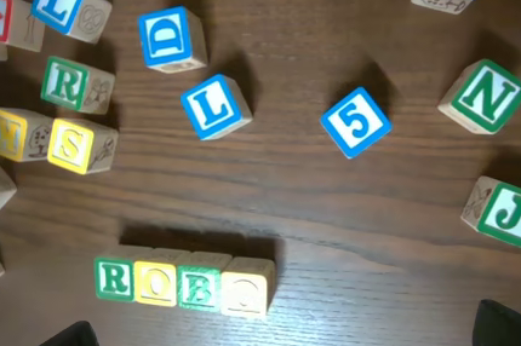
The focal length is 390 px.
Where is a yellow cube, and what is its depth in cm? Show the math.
Position in the image: (81, 146)
Edge pixels: (77, 171), (87, 120)
Span in pixels = sqrt((87 - 77)^2 + (171 - 120)^2) = 52 px
True span: about 3.5 cm
Depth = focal length * true span / span in pixels = 390 * 3.5 / 52 = 26.2 cm
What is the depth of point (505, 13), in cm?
22.6
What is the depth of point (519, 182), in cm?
24.0
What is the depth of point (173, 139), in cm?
27.5
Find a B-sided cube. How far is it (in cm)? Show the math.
Position in the image: (17, 131)
Edge pixels: (13, 160), (22, 110)
Span in pixels = sqrt((22 - 13)^2 + (160 - 110)^2) = 51 px
True span: about 3.5 cm
Depth = focal length * true span / span in pixels = 390 * 3.5 / 51 = 26.8 cm
